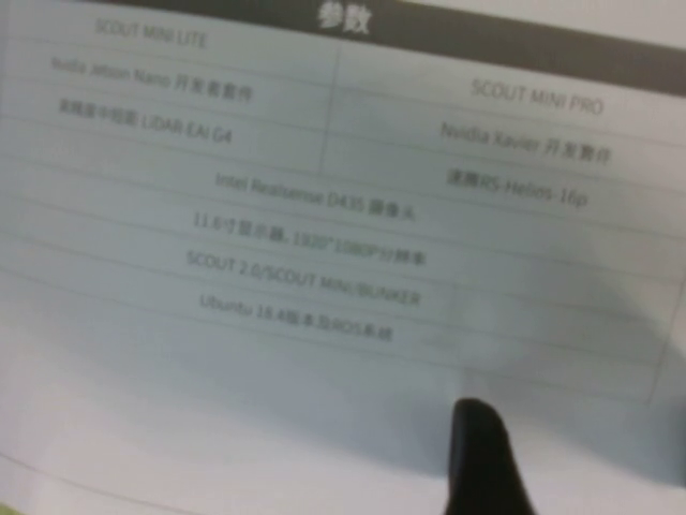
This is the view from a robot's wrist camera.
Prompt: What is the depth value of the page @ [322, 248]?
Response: 13.7cm

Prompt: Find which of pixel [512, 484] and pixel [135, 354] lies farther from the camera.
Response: Pixel [135, 354]

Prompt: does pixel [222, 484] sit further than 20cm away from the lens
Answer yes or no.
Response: No

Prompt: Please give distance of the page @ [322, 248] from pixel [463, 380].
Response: 4.0cm

